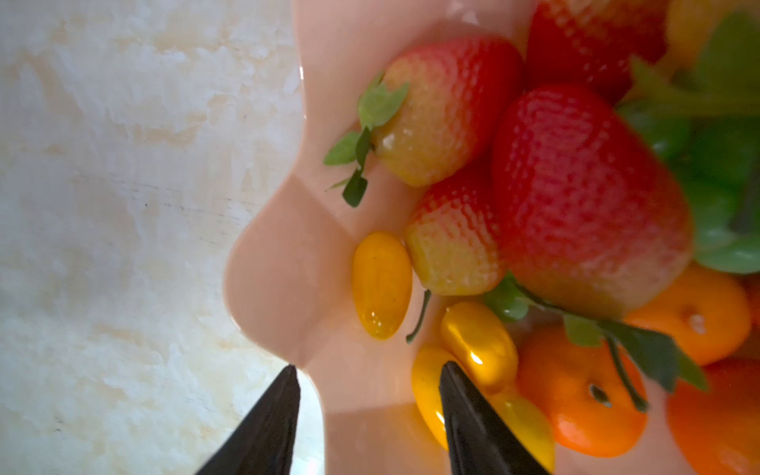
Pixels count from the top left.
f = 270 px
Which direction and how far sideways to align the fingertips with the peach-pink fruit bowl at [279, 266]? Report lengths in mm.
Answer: 34 millimetres to the left
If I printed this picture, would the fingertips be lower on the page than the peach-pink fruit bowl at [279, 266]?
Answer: yes
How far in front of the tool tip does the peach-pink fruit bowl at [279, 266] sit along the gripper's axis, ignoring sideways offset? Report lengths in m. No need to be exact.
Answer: 0.02 metres
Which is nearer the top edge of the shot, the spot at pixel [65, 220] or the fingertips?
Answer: the spot at pixel [65, 220]
